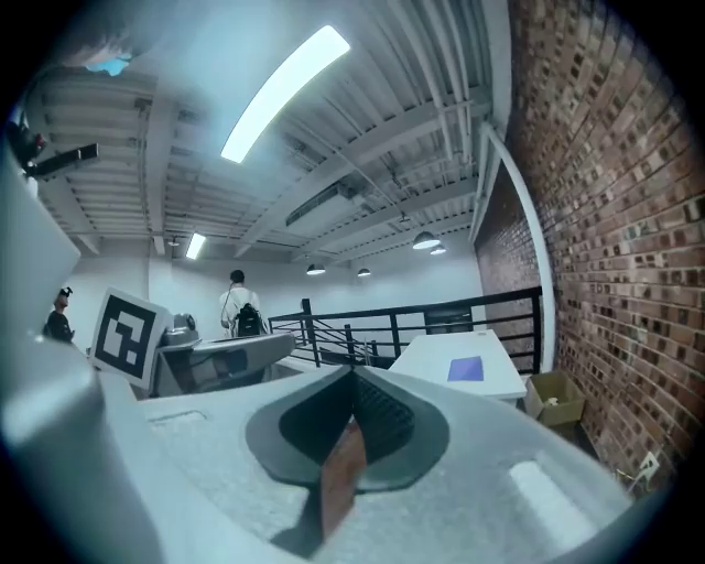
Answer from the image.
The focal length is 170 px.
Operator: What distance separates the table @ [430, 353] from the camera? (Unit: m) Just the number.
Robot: 0.95
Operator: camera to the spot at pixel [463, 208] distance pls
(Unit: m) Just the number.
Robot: 3.91
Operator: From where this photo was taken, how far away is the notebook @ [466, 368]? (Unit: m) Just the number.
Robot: 0.64
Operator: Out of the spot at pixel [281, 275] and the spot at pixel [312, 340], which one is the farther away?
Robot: spot at pixel [281, 275]
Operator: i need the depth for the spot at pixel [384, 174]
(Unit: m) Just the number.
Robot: 2.31
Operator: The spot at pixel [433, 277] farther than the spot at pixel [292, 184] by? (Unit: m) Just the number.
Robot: 4.01
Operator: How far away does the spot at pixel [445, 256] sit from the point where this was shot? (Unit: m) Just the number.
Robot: 6.03
